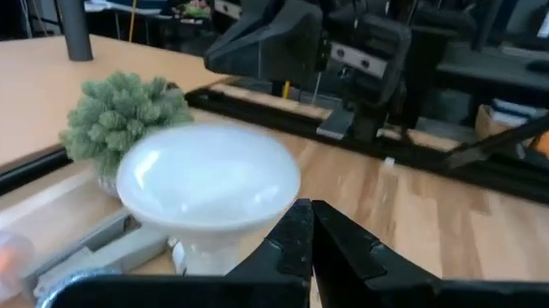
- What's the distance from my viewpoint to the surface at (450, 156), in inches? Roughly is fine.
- about 20 inches
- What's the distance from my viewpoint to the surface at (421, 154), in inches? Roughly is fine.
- about 21 inches
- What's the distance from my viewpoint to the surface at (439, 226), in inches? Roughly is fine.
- about 16 inches
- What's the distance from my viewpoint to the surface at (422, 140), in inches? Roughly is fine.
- about 24 inches
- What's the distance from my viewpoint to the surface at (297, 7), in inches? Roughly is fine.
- about 9 inches
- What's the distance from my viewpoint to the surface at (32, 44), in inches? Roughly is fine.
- about 40 inches
